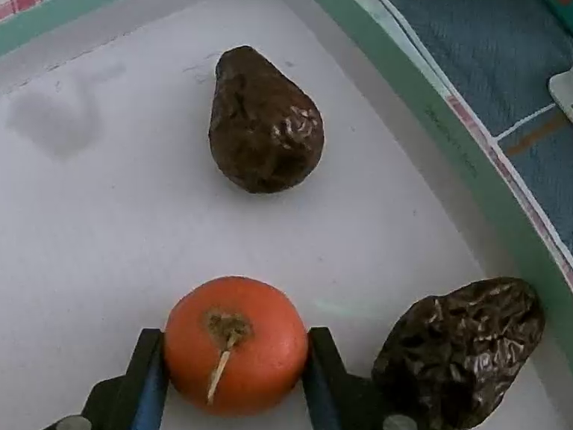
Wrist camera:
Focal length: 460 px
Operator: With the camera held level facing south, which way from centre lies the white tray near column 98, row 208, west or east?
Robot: east
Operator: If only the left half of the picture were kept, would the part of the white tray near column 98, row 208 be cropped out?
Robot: no
